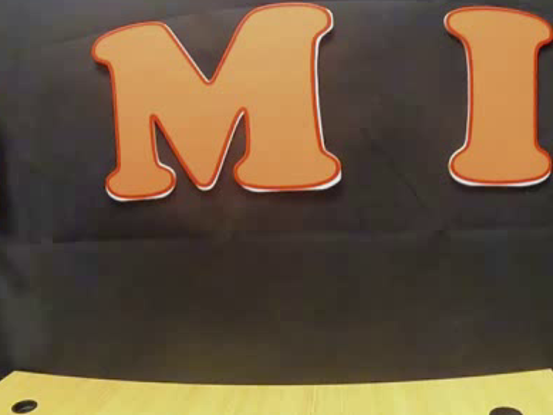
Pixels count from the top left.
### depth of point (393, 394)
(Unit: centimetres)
Somewhere near 61.2 cm.

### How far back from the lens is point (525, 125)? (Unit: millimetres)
Looks like 531 mm.

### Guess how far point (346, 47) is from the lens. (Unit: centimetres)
55.0 cm, roughly.

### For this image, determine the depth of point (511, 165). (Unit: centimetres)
It's about 54.4 cm away.

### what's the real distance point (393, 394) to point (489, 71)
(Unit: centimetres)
About 54.3 cm, straight-line.

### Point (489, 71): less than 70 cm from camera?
yep

